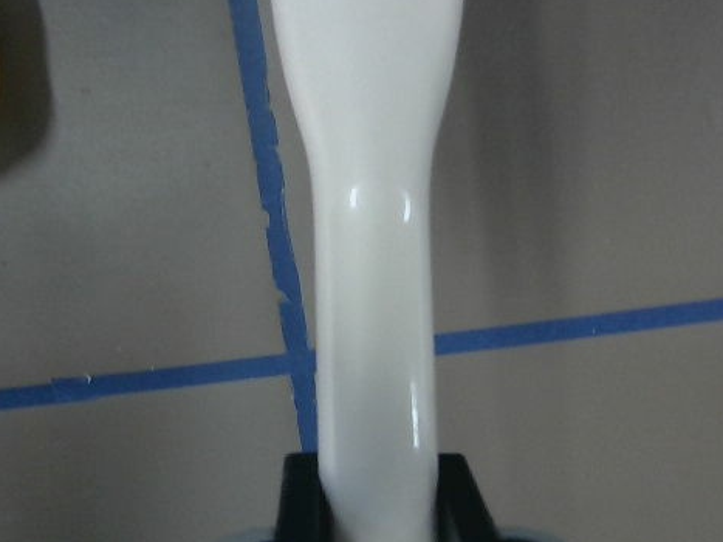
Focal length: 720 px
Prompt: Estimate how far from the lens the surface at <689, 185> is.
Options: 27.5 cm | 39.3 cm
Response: 27.5 cm

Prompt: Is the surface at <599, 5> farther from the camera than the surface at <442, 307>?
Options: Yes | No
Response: No

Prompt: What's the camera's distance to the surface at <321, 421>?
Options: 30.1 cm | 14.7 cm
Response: 14.7 cm

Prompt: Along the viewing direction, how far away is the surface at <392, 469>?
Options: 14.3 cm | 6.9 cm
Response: 14.3 cm

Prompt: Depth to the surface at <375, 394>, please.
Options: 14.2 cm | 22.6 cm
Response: 14.2 cm

